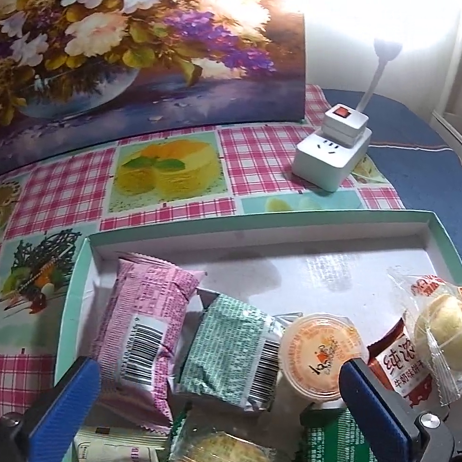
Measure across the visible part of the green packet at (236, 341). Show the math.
Real span ~ 5.6 cm
Edges: (221, 400), (247, 303)
Span in the image = sqrt((247 - 221)**2 + (400 - 303)**2) = 100 px
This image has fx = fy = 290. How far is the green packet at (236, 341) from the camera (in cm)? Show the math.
Depth = focal length * real span / span in the image = 290 * 5.6 / 100 = 16.2 cm
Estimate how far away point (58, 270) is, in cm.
22.5
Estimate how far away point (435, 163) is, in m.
0.281
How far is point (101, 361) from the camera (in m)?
0.143
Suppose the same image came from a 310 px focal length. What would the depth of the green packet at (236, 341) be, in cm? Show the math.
Depth = focal length * real span / span in the image = 310 * 5.6 / 100 = 17.4 cm
